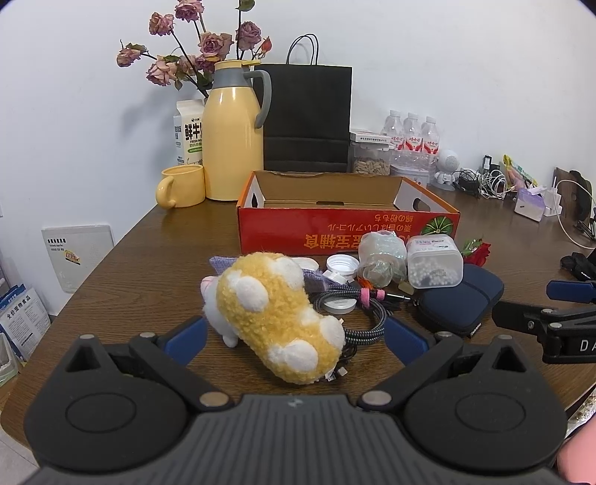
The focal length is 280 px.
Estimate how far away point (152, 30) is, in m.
0.438
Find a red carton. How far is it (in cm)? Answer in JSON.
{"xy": [294, 214], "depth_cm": 34.9}
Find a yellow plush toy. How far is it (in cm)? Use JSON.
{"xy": [257, 302], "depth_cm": 16.4}
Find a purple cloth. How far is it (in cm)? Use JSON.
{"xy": [315, 285], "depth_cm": 28.6}
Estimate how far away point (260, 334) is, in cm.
16.9
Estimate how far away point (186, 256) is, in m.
0.379
